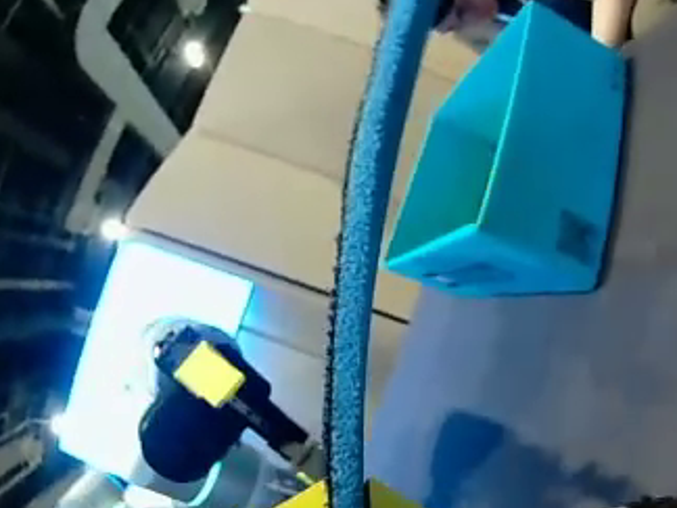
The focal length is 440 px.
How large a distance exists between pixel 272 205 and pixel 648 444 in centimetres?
202.8

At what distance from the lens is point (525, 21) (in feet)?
1.44

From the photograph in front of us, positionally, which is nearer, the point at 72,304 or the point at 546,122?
the point at 546,122

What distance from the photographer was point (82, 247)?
5.14 metres

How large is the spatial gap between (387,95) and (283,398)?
78.31 inches

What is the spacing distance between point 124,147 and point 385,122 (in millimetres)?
5989

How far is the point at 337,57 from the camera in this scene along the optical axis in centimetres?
235.3

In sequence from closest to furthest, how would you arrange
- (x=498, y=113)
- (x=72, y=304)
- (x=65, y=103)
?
(x=498, y=113), (x=65, y=103), (x=72, y=304)

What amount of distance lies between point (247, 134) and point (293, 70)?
0.45 m

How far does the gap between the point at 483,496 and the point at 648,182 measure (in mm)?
369

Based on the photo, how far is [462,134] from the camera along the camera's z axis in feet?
2.50

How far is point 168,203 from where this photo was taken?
2006 mm

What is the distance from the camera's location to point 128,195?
17.620 feet

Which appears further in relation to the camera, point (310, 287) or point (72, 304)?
point (72, 304)

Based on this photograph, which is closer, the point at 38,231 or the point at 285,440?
the point at 285,440

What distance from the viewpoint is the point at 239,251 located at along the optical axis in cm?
195.9

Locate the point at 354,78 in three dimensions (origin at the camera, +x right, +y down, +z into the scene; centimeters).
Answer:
(8.2, -99.9, 235.7)

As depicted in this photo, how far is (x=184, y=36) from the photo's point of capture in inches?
203.16

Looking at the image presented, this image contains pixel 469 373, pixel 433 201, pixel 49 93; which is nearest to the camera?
pixel 469 373

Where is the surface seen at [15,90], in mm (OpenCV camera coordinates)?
(-3081, -1710, 3206)

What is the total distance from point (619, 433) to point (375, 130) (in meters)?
0.33

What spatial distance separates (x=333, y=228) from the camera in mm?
2170

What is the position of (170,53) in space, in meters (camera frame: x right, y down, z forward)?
(-2.160, -2.671, 5.027)
